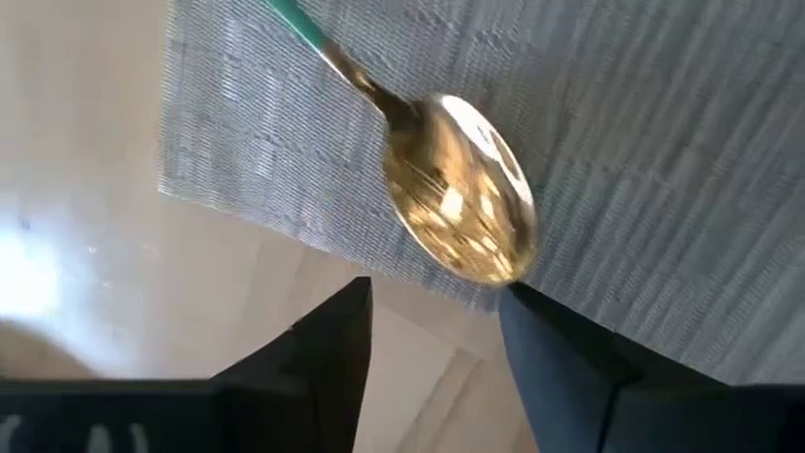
Report the depth value at the green-handled gold spoon at x=459, y=190. Give it in meters. A rough figure will do. Format: JSON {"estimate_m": 0.10}
How far from the tips of my gripper is the green handle at x=299, y=27 (meters)? A rough figure will do. Format: JSON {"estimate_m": 0.09}
How far is the woven grey placemat at x=638, y=93 from my fingertips (meters)? A rough figure will do. Format: JSON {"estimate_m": 0.07}
Please report the up or down distance, in the wrist camera image, between the gripper's pointing line and the green-handled gold spoon at x=459, y=190. Give it in meters. A rough figure will do. Format: JSON Use signs: + is down. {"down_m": -0.03}
